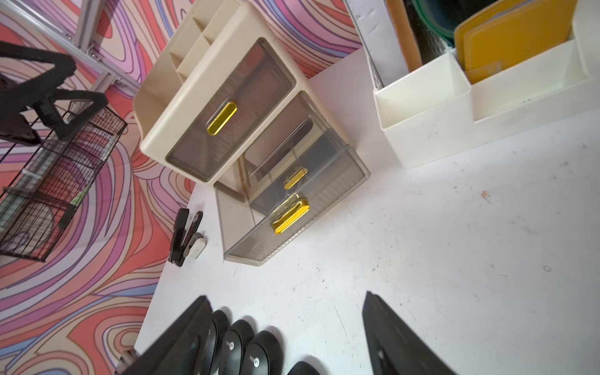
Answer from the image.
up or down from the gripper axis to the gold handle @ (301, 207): down
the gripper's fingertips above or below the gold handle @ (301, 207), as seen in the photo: below
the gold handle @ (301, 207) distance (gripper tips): 14.5 centimeters
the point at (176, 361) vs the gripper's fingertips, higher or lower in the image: lower
